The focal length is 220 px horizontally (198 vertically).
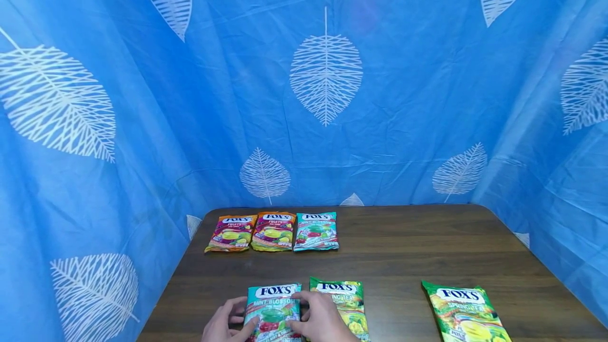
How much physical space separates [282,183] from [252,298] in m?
0.367

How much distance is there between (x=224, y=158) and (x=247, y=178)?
0.328 feet

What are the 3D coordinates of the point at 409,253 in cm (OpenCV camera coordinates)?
(30.8, 26.1, 63.7)

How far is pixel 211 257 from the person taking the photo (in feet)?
2.161

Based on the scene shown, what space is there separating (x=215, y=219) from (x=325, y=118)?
0.545 metres

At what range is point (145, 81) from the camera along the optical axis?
20.37 inches

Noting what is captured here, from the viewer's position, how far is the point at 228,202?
816 millimetres

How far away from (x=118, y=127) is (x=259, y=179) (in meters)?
0.384

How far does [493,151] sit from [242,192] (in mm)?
789

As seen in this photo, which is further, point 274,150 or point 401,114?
point 274,150

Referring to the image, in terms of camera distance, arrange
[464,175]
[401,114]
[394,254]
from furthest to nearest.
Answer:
[464,175] > [394,254] > [401,114]

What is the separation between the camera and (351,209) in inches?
31.48

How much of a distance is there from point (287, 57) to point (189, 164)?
45.1cm

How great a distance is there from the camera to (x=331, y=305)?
423 millimetres

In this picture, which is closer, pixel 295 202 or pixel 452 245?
pixel 452 245

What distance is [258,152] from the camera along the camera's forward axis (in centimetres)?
66.0

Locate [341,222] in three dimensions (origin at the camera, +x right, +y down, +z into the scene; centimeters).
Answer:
(13.1, 18.9, 73.3)

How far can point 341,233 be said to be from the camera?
27.50 inches

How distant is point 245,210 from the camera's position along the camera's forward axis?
2.744ft

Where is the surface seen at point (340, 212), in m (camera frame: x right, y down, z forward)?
(0.136, 0.161, 0.789)

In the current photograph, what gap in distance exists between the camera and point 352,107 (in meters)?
0.562

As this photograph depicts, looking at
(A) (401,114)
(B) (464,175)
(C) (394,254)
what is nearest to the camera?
(A) (401,114)
